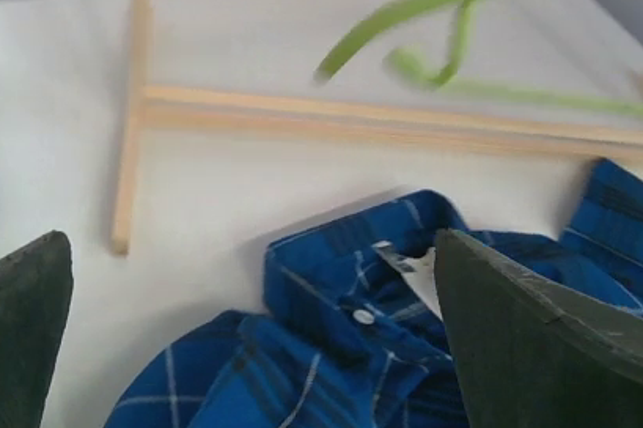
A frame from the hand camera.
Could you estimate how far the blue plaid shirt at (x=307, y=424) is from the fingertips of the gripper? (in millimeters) It's 208 mm.
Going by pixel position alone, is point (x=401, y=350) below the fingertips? Yes.
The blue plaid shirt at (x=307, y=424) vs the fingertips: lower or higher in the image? In the image, the blue plaid shirt at (x=307, y=424) appears lower than the fingertips.
